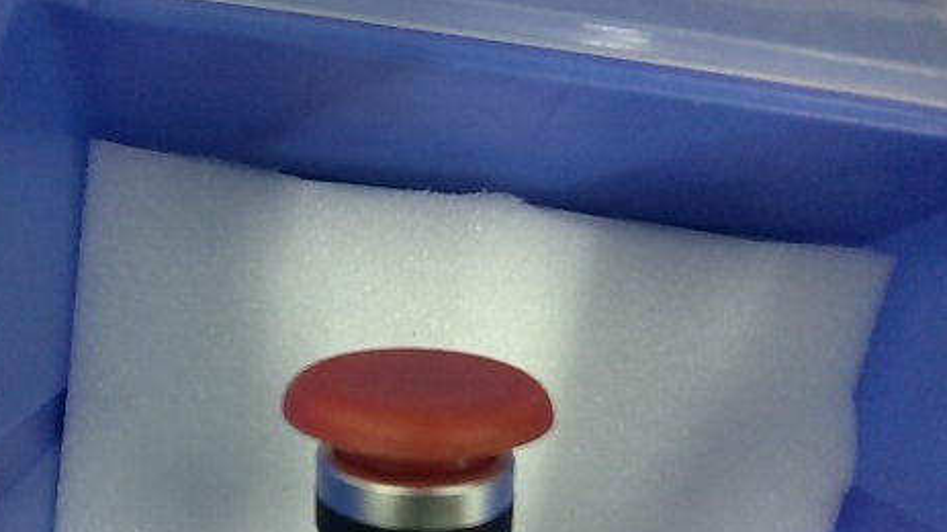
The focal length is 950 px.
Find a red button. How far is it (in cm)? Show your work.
Location: (420, 406)
Edge pixels: (285, 416), (553, 416)
Apparent span = 553 - 285 = 268 px
Real span ≈ 4.1 cm
Distance from the camera = focal length × real span / apparent span = 950 × 4.1 / 268 = 14.5 cm
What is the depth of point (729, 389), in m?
0.21
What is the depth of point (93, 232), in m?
0.20
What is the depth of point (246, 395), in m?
0.21
